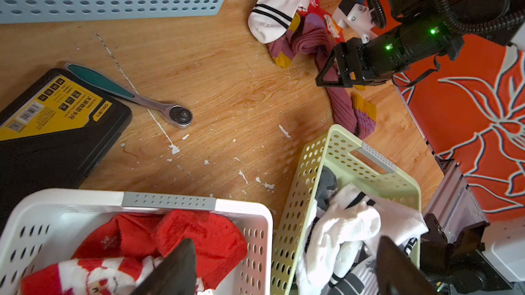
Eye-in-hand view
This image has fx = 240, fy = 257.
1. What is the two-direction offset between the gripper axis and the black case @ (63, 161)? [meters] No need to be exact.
left: 0.22 m and down: 0.06 m
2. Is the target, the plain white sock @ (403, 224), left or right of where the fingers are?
right
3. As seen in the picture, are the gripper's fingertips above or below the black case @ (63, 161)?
below
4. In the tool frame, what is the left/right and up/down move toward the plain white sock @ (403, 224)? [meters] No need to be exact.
right: 0.17 m and down: 0.19 m
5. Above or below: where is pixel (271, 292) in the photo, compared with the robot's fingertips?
below
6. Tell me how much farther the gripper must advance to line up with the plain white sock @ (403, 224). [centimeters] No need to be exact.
approx. 17 cm
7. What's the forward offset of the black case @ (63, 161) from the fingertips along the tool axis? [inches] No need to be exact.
approx. 5 in
